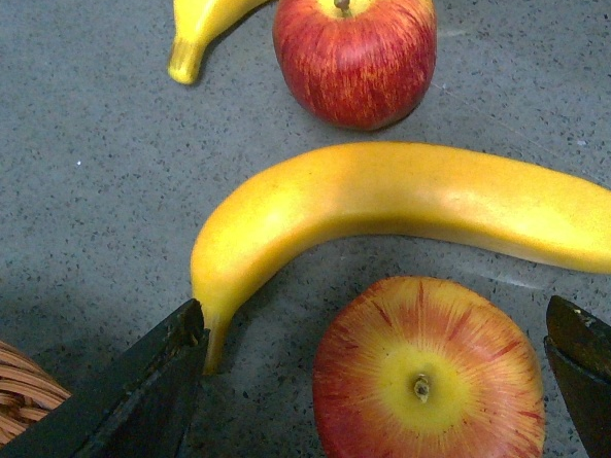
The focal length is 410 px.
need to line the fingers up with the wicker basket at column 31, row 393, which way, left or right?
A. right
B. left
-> B
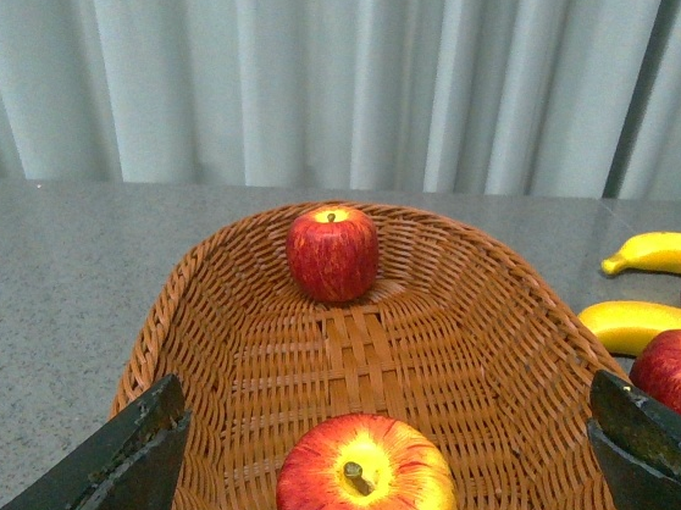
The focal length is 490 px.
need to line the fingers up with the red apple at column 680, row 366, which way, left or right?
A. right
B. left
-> A
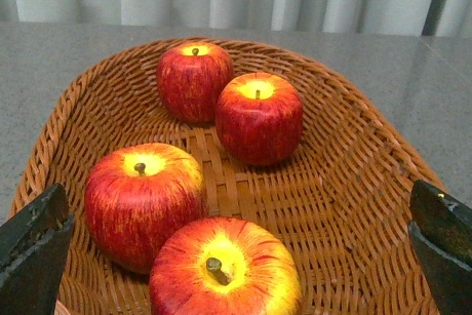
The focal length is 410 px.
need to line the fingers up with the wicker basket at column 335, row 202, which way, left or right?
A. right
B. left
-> A
